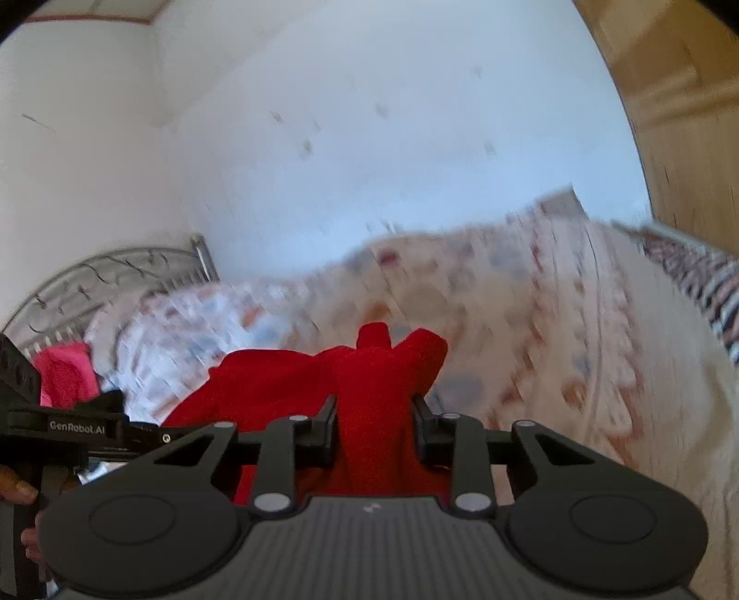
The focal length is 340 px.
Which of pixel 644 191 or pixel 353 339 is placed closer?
pixel 353 339

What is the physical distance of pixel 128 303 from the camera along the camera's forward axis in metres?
0.97

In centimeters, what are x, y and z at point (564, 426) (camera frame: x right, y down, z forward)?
(13.7, 7.5, 21.1)

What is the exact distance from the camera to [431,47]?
1060mm

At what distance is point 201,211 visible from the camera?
6.049ft

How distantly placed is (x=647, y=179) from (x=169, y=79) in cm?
271.5

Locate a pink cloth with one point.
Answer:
(65,374)

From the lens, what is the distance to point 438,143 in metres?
1.23

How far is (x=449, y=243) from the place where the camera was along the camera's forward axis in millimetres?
630

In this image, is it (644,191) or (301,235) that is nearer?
(644,191)

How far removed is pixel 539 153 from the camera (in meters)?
1.09

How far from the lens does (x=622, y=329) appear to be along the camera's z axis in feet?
0.92

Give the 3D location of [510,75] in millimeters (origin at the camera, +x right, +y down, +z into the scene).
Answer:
(529, -958, 998)

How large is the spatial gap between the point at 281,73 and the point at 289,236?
0.87 m

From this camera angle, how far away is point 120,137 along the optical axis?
1412 millimetres

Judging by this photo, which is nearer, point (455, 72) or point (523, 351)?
point (523, 351)

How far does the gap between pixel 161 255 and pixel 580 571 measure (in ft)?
6.82

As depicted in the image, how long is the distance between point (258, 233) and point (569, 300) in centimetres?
167.8
